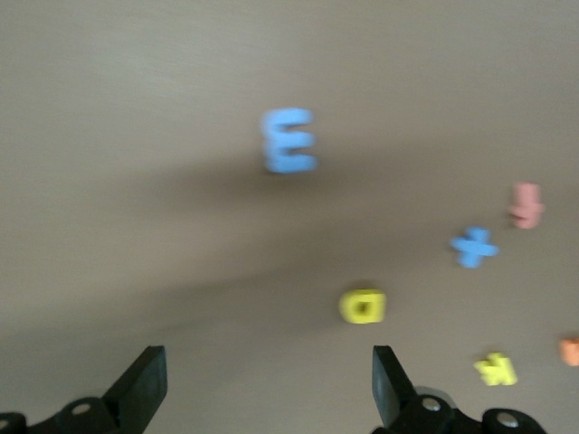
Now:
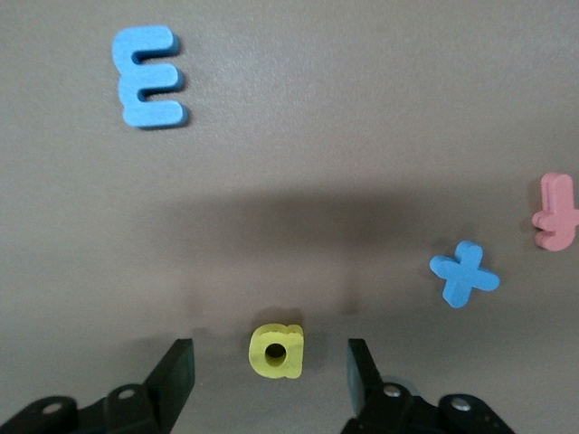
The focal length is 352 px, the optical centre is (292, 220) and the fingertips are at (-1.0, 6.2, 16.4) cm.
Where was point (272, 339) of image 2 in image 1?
[358, 299]
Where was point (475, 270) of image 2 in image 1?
[480, 244]
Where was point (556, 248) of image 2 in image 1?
[527, 226]
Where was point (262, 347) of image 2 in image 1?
[352, 305]
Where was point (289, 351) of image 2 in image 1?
[372, 305]
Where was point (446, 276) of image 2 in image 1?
[461, 248]
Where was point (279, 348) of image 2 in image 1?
[364, 304]
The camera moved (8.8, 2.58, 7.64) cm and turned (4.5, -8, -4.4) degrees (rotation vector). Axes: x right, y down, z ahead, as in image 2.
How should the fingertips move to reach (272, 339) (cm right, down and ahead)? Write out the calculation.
In image 1: (358, 299)
Lens distortion: small
With the camera's turn undone = (358, 299) rotated by (-4.5, 8, 4.4) degrees = (405, 339)
Shift in x = 405 - 272 = 133 px
Pixels from centre = 405 - 292 = 113 px
Depth = (focal length * move right - pixels from centre * move ahead) / shift = (352 * 8.8 - 113 * 7.64) / 133 = (3097.6 - 863.32) / 133 = 2234.28 / 133 = 16.8 cm
Right of the camera = (x - centre x) * depth / focal length = (272 - 292) * 16.8 / 352 = -1.0 cm
Down from the camera = (y - centre y) * depth / focal length = (339 - 220) * 16.8 / 352 = 5.7 cm
From the fingertips = (right, down, depth) - fingertips = (-1.0, 5.7, 16.8) - (-1.0, 6.2, 16.4) = (0.0, -0.5, 0.4) cm
Between the fingers? yes
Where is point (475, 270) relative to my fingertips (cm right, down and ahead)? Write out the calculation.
In image 1: (480, 244)
Lens distortion: small
With the camera's turn undone = (480, 244) rotated by (-4.5, 8, 4.4) degrees = (547, 293)
Shift in x = 547 - 475 = 72 px
Pixels from centre = 547 - 292 = 255 px
Depth = (focal length * move right - pixels from centre * move ahead) / shift = (352 * 8.8 - 255 * 7.64) / 72 = (3097.6 - 1948.2) / 72 = 1149.4 / 72 = 16.0 cm
Right of the camera = (x - centre x) * depth / focal length = (475 - 292) * 16.0 / 352 = 8.3 cm
Down from the camera = (y - centre y) * depth / focal length = (270 - 220) * 16.0 / 352 = 2.3 cm
From the fingertips = (right, down, depth) - fingertips = (8.3, 2.3, 16.0) - (-1.0, 6.2, 16.4) = (9.3, -3.9, -0.4) cm
Between the fingers? no
